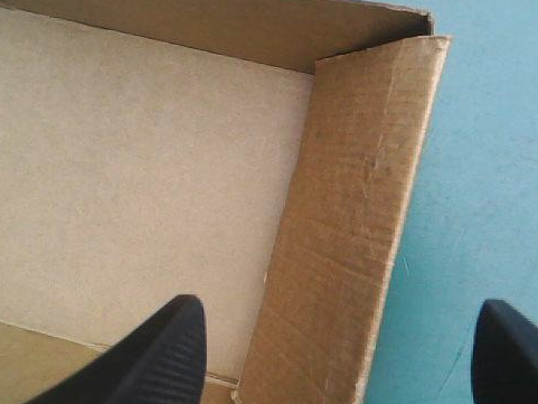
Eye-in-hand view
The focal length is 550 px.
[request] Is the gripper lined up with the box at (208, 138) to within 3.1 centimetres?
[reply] nope
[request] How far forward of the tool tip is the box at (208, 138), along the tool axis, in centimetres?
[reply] 19.3 centimetres
